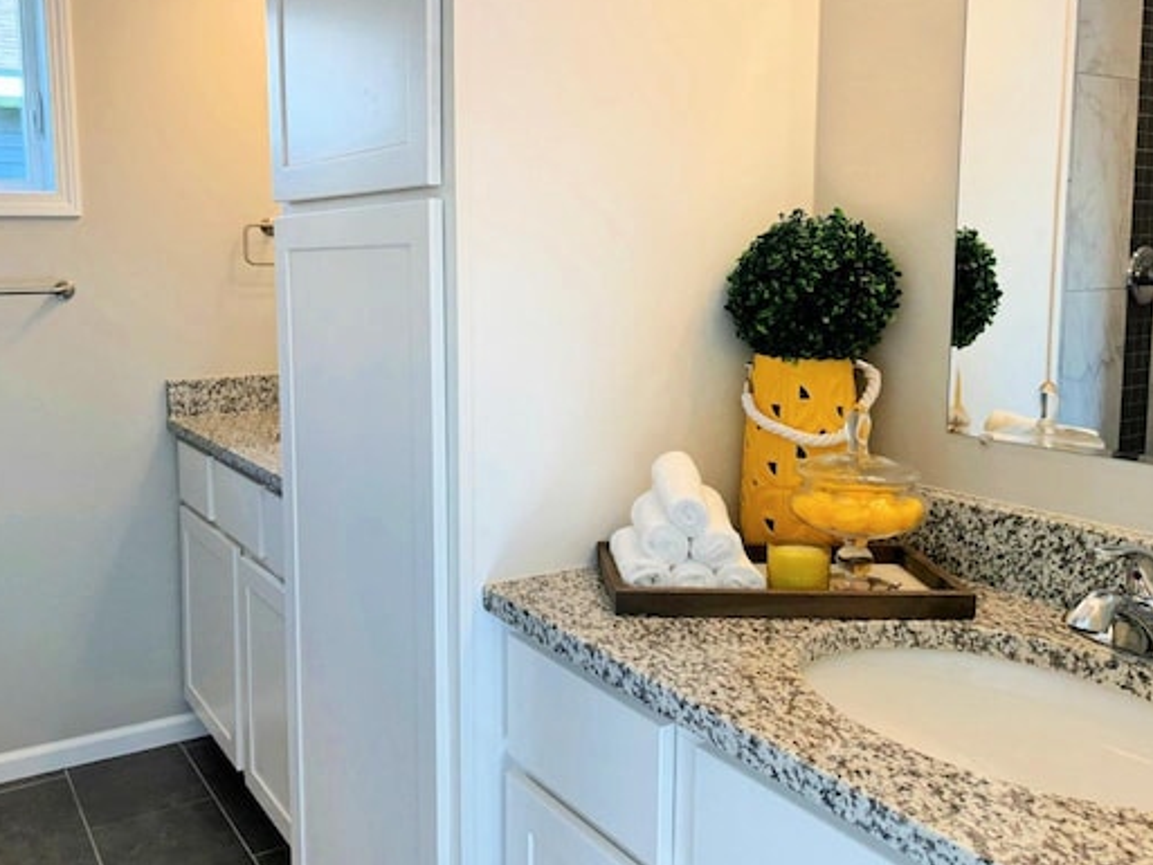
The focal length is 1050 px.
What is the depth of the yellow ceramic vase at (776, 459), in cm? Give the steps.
Opposite edges: (805, 360), (794, 543)
True span ≈ 24.8 cm
Span in pixels = √((805 - 794)² + (543 - 360)²) = 183 px
Depth = focal length × true span / span in pixels = 1050 × 24.8 / 183 = 142.3 cm
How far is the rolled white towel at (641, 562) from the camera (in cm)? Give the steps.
Opposite edges: (611, 535), (656, 585)
True span ≈ 8.1 cm
Span in pixels = √((656 - 611)² + (585 - 535)²) = 67 px
Depth = focal length × true span / span in pixels = 1050 × 8.1 / 67 = 126.9 cm
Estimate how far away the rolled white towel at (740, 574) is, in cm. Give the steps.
Opposite edges: (715, 574), (765, 574)
True span ≈ 6.0 cm
Span in pixels = 765 - 715 = 50 px
Depth = focal length × true span / span in pixels = 1050 × 6.0 / 50 = 126.0 cm
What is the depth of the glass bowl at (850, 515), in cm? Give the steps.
Opposite edges: (791, 506), (927, 506)
True span ≈ 16.4 cm
Span in pixels = 927 - 791 = 136 px
Depth = focal length × true span / span in pixels = 1050 × 16.4 / 136 = 126.6 cm
